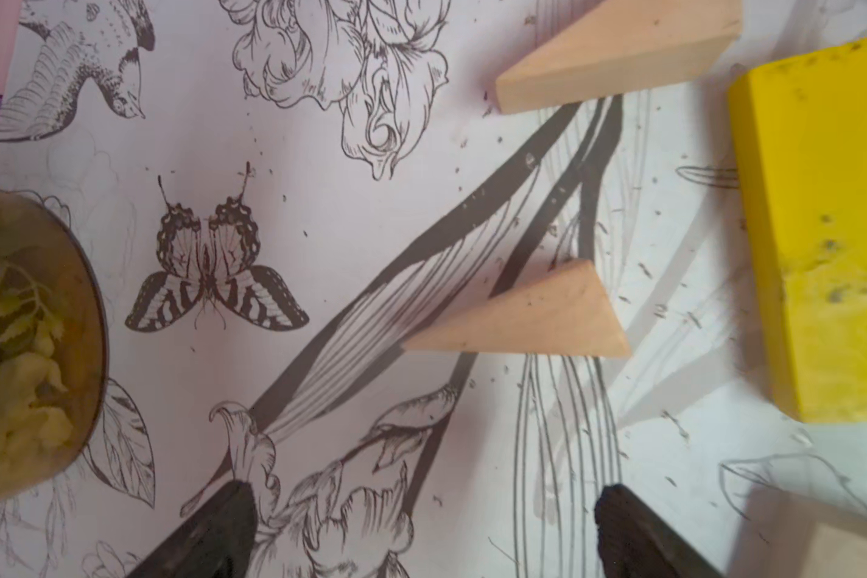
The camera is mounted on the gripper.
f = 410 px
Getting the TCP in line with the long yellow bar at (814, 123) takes 4.0 inches right and 2.9 inches up.
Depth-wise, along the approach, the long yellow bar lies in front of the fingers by 1.9 inches.
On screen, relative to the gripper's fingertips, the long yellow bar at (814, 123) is higher.
